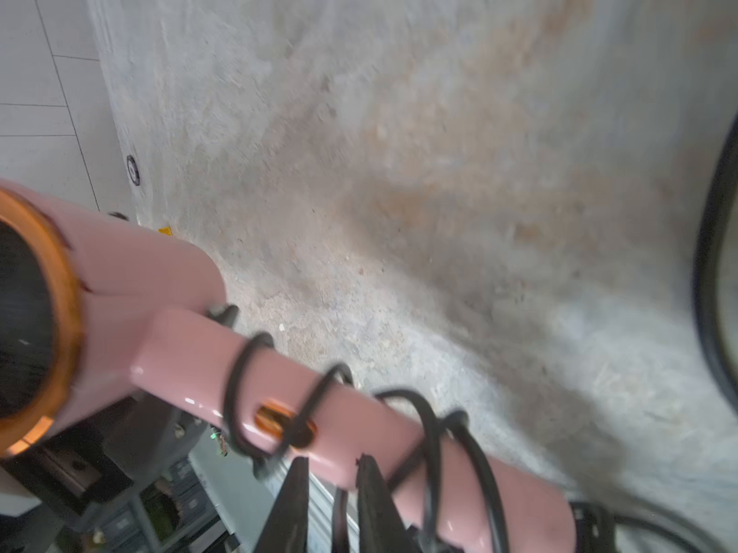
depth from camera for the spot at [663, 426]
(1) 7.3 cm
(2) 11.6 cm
2
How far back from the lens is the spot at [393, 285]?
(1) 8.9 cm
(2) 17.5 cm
2
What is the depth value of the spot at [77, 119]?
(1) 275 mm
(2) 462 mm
2
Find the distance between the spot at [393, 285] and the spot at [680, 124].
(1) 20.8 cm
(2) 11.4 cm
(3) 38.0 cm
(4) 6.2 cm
2
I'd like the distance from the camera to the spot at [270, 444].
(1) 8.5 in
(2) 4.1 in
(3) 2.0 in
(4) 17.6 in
2
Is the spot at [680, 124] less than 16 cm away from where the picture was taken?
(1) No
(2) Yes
2
